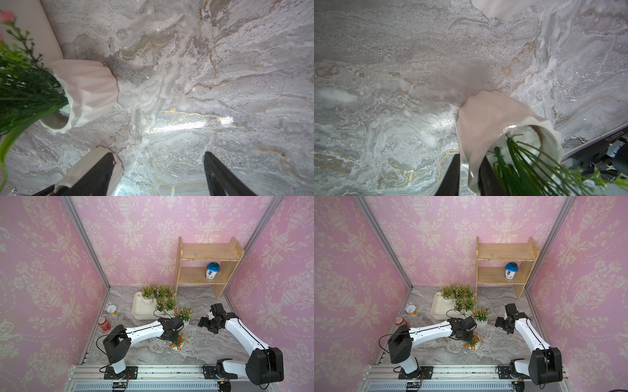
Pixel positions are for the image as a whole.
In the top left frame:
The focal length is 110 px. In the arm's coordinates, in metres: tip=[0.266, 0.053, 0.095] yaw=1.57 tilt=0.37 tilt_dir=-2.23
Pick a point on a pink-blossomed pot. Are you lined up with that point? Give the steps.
Pink-blossomed pot: at (87, 91)
Spot straight below the gripper: (173, 116)
Offset right in the image ≈ -0.100 m
Offset up in the image ≈ 0.044 m
Image right, in the arm's axes = (cos(yaw), sin(yaw)) = (cos(1.57), sin(1.57)) = (0.001, 1.000)
Image up, in the arm's axes = (-sin(yaw), cos(yaw)) = (-1.000, 0.001)
Move = offset right × image right + offset up × image up = -0.100 × (0.001, 1.000) + 0.044 × (-1.000, 0.001) = (-0.044, -0.100) m
Target = tip + move = (0.266, 0.053) + (-0.044, -0.100) = (0.222, -0.047) m
Distance to move = √((-0.044)² + (-0.100)²) = 0.109 m
Lined up (within 0.02 m)? 0.109 ≥ 0.02, so no
